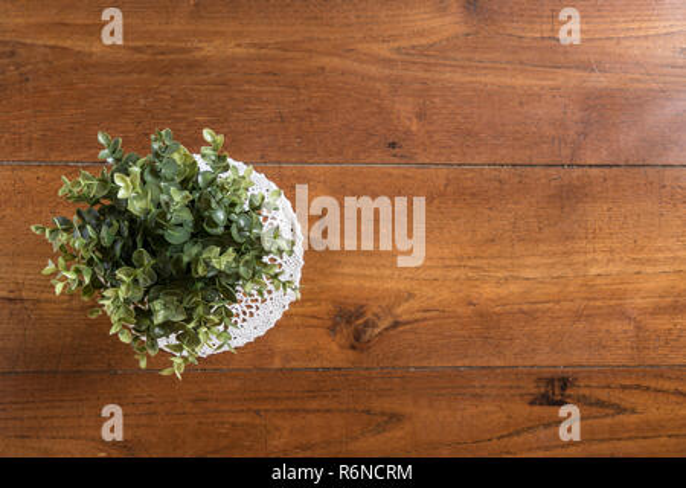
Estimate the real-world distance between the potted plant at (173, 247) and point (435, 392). 0.441 m
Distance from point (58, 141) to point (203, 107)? 0.188 m
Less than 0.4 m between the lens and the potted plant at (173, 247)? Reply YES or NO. NO
